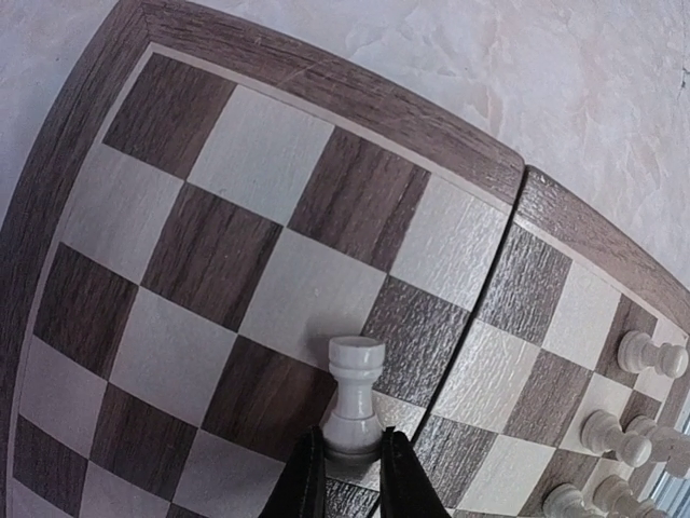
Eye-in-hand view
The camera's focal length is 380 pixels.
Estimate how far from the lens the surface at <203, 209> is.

approx. 0.094 metres

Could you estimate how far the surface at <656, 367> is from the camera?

approx. 0.099 metres

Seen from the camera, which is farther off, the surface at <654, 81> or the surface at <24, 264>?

the surface at <654, 81>

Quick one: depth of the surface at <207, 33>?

approx. 0.094 metres

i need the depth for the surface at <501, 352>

approx. 0.107 metres

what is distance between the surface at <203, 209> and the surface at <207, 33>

approx. 0.053 metres

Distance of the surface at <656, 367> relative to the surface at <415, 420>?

approx. 0.089 metres

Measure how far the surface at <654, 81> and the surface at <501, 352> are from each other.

approx. 0.190 metres

